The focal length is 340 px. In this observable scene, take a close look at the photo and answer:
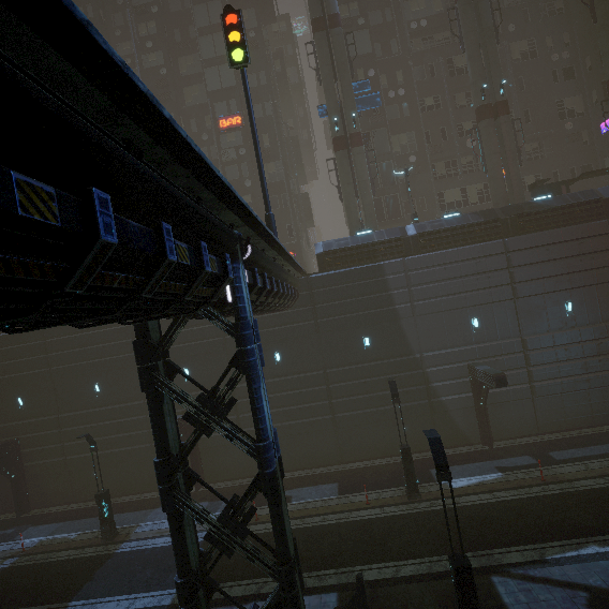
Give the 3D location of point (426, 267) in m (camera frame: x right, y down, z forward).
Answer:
(7.46, -2.24, 20.78)

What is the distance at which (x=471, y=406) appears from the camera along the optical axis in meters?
20.4

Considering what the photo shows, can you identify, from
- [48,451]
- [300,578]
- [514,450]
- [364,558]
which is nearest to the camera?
[300,578]

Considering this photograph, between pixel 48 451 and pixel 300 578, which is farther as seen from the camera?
pixel 48 451

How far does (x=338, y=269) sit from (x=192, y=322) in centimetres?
989

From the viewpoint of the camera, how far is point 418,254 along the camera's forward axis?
2119 cm

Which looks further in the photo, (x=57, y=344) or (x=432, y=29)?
(x=432, y=29)

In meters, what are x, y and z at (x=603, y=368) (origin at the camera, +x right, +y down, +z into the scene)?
(17.58, 3.76, 19.62)

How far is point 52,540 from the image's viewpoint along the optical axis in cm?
1866

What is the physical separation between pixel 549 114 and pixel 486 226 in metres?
19.2

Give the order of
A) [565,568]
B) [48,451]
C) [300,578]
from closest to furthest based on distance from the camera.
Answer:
[300,578], [565,568], [48,451]

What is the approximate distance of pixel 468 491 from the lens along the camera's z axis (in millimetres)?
15799

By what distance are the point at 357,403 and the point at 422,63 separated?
3139 centimetres

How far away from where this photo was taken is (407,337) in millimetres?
20970

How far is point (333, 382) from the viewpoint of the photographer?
2121 cm

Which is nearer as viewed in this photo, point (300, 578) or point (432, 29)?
point (300, 578)

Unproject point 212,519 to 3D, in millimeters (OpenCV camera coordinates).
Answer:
(-2292, 5421, 8601)

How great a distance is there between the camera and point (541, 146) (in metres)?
30.7

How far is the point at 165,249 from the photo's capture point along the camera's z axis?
479 cm

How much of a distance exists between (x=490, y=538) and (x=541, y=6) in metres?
41.9

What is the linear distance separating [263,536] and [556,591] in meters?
11.1

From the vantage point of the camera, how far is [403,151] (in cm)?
3211

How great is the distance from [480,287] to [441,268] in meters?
2.61
